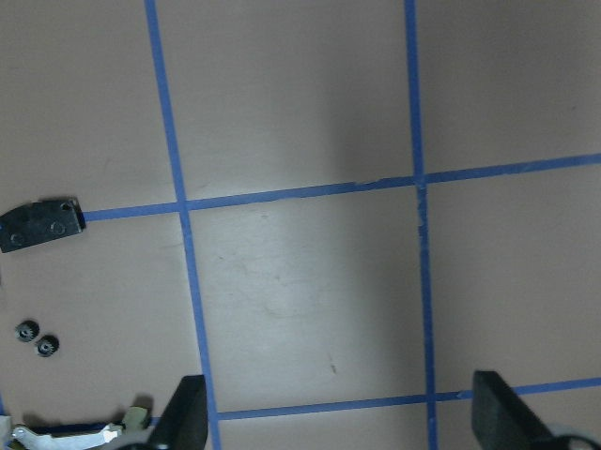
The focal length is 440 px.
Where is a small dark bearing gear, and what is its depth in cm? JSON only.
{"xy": [28, 330], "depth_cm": 47.3}
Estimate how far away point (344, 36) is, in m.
0.430
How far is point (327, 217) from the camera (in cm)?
45.8
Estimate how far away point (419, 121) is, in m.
0.443
